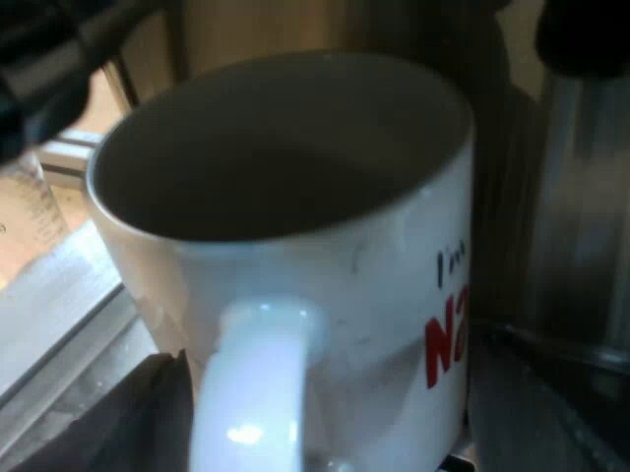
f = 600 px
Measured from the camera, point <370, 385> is 4.8 inches away.
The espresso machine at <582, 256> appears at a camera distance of 6.4 inches.
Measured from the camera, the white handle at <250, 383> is 3.5 inches away.
